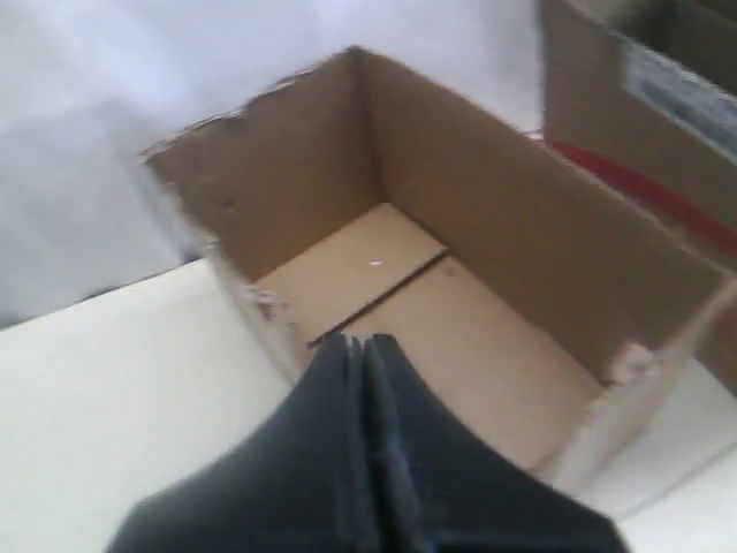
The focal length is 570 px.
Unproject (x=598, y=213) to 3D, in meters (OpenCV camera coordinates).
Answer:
(0.139, -0.022, 0.342)

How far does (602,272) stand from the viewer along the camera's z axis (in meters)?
0.37

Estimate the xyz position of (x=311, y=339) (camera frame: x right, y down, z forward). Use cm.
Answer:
(-4.9, 7.9, 50.7)

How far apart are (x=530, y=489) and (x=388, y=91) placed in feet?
1.40

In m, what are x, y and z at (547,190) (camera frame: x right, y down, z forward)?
(0.117, -0.039, 0.368)

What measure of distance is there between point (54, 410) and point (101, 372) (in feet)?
0.16

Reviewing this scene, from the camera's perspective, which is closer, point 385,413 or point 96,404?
point 385,413

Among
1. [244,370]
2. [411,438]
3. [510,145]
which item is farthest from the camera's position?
[244,370]

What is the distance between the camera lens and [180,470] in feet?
1.53

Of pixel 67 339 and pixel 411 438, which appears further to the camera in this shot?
pixel 67 339

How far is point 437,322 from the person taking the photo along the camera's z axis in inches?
19.66

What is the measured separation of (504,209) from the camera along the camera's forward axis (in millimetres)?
421

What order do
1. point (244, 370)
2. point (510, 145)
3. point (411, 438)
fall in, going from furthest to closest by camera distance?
point (244, 370)
point (510, 145)
point (411, 438)

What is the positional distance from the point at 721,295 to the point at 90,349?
0.53 m

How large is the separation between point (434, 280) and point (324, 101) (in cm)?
18.9

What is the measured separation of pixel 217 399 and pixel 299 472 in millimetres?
468

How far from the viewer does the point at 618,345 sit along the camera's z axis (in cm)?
39.9

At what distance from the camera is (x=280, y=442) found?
0.240 feet

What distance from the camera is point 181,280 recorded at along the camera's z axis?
59.9 cm

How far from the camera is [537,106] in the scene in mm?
614

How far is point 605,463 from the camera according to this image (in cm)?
39.0

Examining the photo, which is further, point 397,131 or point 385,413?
point 397,131

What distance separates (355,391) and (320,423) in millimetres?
19
